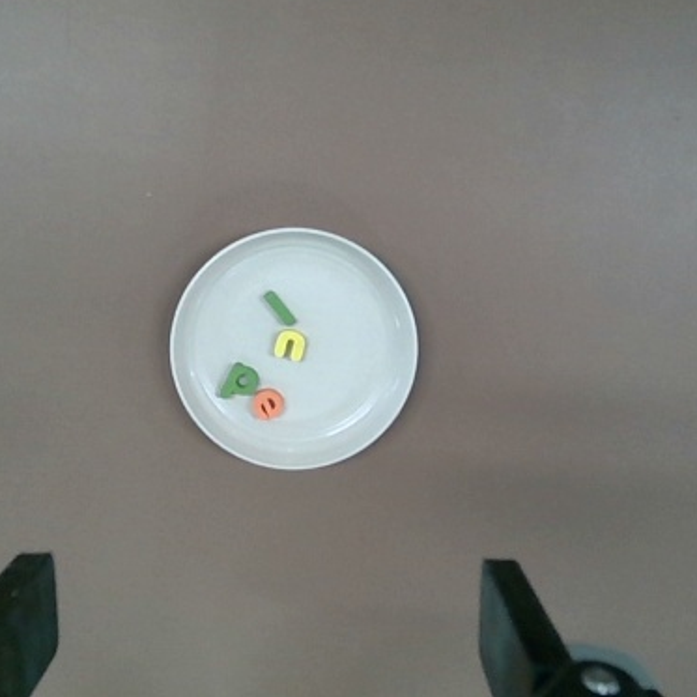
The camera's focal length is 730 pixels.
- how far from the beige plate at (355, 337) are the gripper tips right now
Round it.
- Approximately 44 cm.
